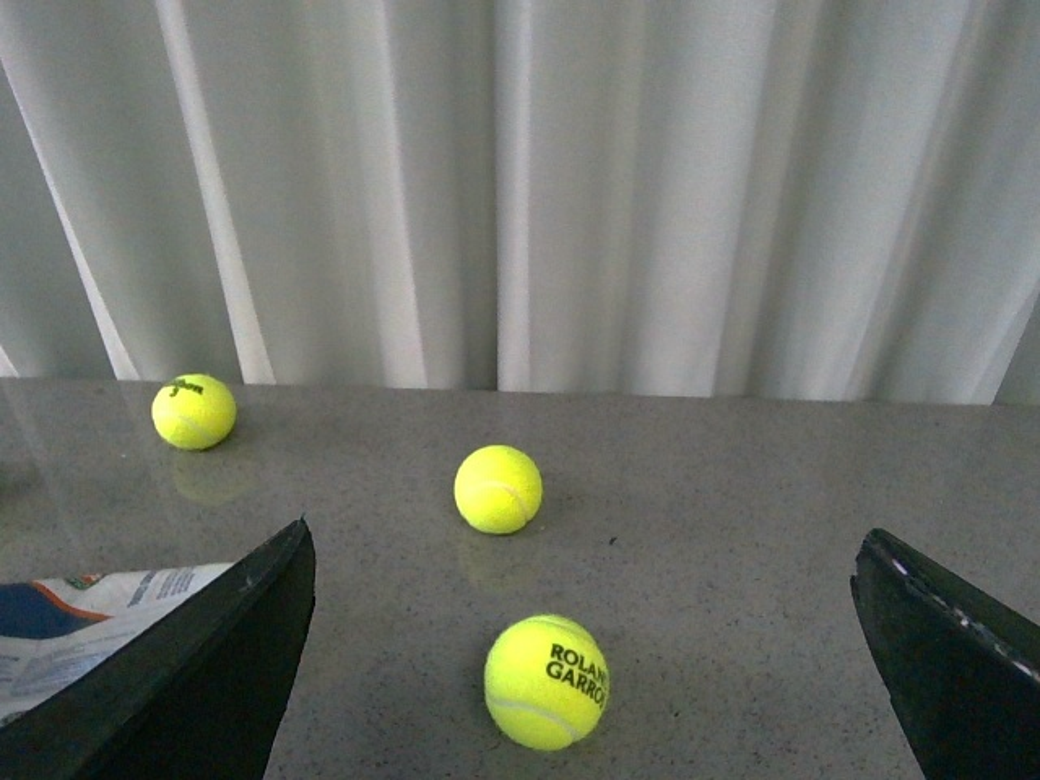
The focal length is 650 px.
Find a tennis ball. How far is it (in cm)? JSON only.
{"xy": [546, 678], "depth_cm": 32.6}
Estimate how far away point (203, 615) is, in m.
0.076
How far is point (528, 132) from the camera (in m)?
0.552
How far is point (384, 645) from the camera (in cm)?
41.5
